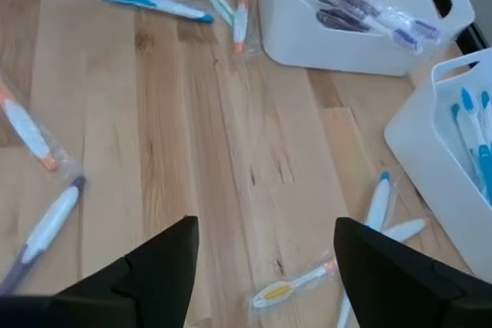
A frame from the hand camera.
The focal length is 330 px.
Work out how much the end effector should move sideways and vertically to point at the yellow-orange toothbrush at column 292, row 285. -> Right 33 mm, down 114 mm.
What's the approach distance from the fingertips to the yellow-orange toothbrush at column 292, row 285? -> ~112 mm.
